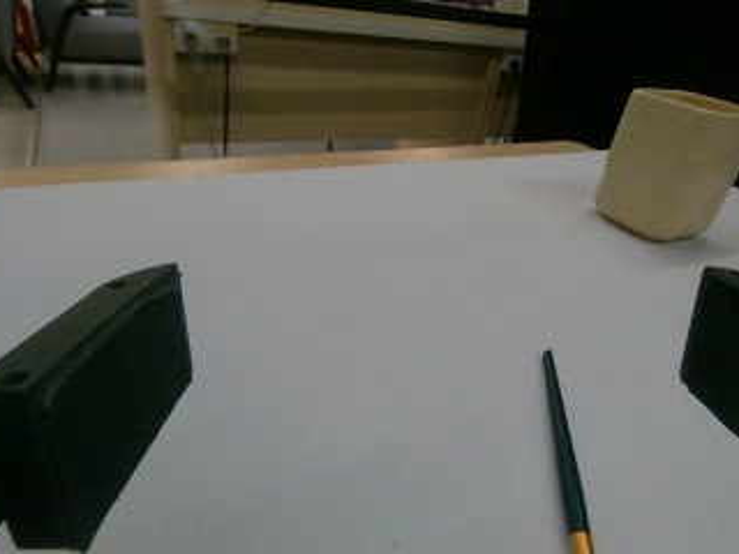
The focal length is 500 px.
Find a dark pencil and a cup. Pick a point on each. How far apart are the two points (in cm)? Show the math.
Dark pencil: pixel (571, 492), depth: about 19.3 cm
Cup: pixel (687, 132), depth: about 38.0 cm
Offset across the image: about 25.1 cm
Depth offset = 38.0 - 19.3 = 18.7 cm
Distance = sqrt(offset across the image^2 + depth offset^2) = sqrt(25.1^2 + 18.7^2) = 31.3 cm
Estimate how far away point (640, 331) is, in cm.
30.8
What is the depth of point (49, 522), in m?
0.061
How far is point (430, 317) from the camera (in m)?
0.291
